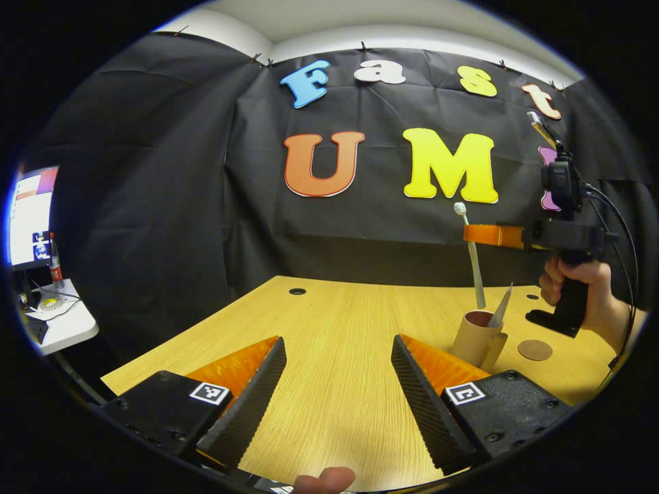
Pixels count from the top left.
camera range to the spot at (336, 127) (centimetres): 73.4
estimated 3D distance, the cup seen at (473, 339) to the tabletop seen at (331, 329) (centimetres): 27.2
3D distance between the spot at (336, 127) and the spot at (321, 146) (centimetres): 11.2
